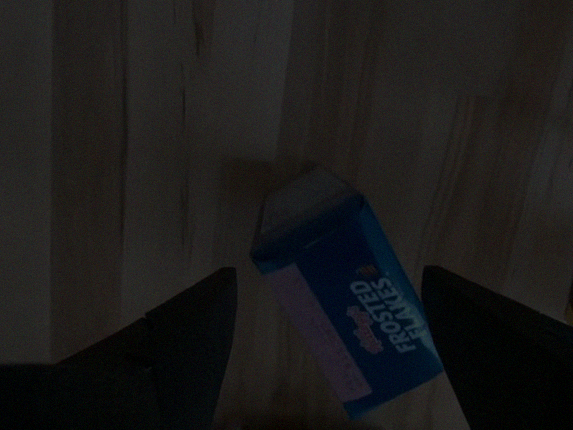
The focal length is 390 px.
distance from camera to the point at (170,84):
22.7 centimeters
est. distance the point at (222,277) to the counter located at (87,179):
17.7 centimeters
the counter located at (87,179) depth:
23.7 centimeters
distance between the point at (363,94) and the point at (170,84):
11.5 centimeters
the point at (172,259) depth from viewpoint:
24.9 centimeters
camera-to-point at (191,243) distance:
24.7 centimeters
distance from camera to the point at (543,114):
23.7 centimeters
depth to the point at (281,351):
26.5 centimeters
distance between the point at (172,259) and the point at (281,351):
9.6 centimeters
